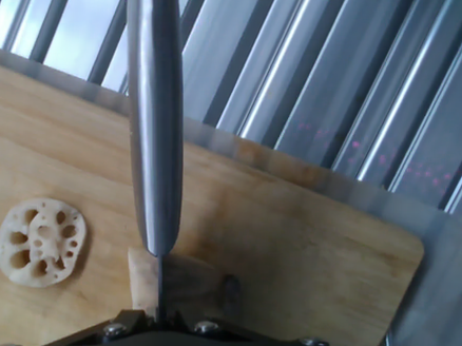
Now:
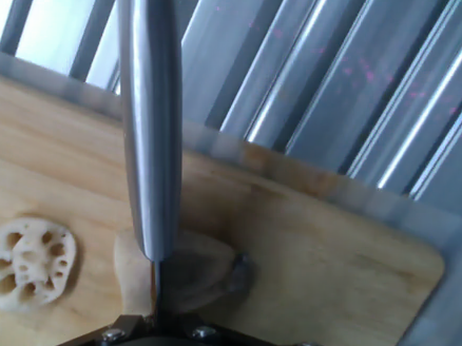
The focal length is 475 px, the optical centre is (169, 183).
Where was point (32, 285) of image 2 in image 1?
[44, 262]
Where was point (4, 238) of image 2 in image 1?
[23, 214]
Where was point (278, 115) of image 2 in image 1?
[267, 114]
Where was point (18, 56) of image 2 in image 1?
[46, 64]
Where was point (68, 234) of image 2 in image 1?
[79, 217]
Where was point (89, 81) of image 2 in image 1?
[104, 85]
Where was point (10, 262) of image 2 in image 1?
[26, 236]
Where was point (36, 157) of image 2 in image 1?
[55, 145]
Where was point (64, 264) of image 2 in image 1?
[75, 244]
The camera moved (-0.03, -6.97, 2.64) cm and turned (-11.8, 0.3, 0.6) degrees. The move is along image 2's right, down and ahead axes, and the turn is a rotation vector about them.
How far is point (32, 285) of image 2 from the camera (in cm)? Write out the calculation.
In image 1: (44, 262)
Lens distortion: small
Corrected for the turn = (44, 262) rotated by (11.8, -0.3, -0.6) degrees = (43, 165)
Shift in y = 165 − 285 = -120 px
Pixels from centre = 165 − 183 = -18 px
Depth = (focal length × move down − pixels from centre × move ahead) ÷ shift = (475 × (-6.97) − (-18) × 2.64) ÷ (-120) = (-3310.75 − (-47.52)) ÷ (-120) = -3263.23 ÷ (-120) = 27.2 cm
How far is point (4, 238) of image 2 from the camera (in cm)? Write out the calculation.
In image 1: (23, 214)
Lens distortion: small
Corrected for the turn = (23, 214) rotated by (11.8, -0.3, -0.6) degrees = (19, 117)
Shift in y = 117 − 238 = -121 px
Pixels from centre = 117 − 183 = -66 px
Depth = (focal length × move down − pixels from centre × move ahead) ÷ shift = (475 × (-6.97) − (-66) × 2.64) ÷ (-121) = (-3310.75 − (-174.24)) ÷ (-121) = -3136.51 ÷ (-121) = 25.9 cm
